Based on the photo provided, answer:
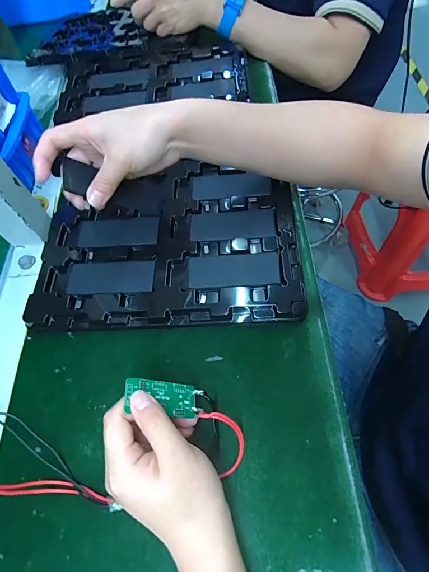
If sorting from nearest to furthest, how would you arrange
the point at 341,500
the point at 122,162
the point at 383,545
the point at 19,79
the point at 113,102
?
the point at 341,500, the point at 122,162, the point at 383,545, the point at 113,102, the point at 19,79

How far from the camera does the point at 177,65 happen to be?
0.496 meters

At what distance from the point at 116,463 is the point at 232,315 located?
15.6 centimetres

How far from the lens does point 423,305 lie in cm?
101.8

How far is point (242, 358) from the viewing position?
0.304 m

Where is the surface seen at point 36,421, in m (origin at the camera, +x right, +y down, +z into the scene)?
(-0.157, 0.119, 0.289)

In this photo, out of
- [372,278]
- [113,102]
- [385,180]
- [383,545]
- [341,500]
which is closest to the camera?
[341,500]

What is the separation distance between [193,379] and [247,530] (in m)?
0.119

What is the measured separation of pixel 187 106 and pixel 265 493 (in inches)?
12.80

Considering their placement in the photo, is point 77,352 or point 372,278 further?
point 372,278

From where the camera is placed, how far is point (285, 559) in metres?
0.233

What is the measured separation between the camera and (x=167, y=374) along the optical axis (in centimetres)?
30.3

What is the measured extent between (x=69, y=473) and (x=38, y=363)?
0.108 m

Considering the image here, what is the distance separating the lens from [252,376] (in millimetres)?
295

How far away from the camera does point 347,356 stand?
0.508m

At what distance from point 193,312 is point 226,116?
18.1cm

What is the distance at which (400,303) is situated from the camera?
1.055 m

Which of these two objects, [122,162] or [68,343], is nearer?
[122,162]

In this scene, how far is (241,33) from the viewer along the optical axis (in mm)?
500

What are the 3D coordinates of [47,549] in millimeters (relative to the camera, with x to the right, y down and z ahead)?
(-128, 201, 250)

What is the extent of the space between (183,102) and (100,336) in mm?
232

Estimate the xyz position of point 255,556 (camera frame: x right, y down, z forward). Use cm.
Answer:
(2.9, 19.3, 23.5)

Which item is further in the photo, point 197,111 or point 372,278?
point 372,278
